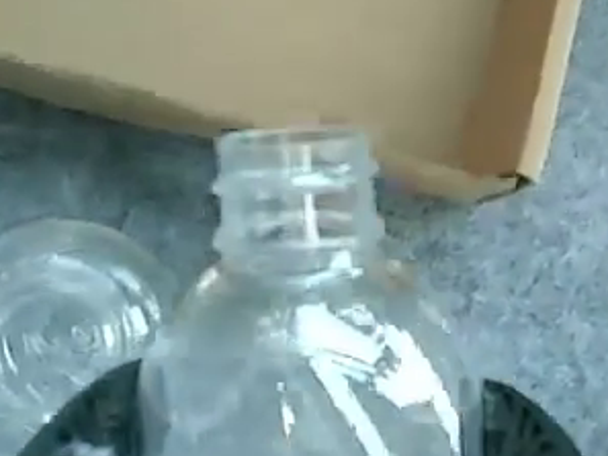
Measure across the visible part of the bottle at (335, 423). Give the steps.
Actual size ≈ 4.1 cm
Endpoints: (146, 423), (480, 423)
Size in the image = 480 - 146 = 334 px
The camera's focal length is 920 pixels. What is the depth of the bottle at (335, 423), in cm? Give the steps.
Distance from the camera = focal length * actual size / size in the image = 920 * 4.1 / 334 = 11.3 cm
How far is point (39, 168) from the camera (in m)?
0.230
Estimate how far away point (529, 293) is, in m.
0.244
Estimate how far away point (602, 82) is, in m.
0.254
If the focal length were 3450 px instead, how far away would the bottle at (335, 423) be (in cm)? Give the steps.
Distance from the camera = focal length * actual size / size in the image = 3450 * 4.1 / 334 = 42.4 cm
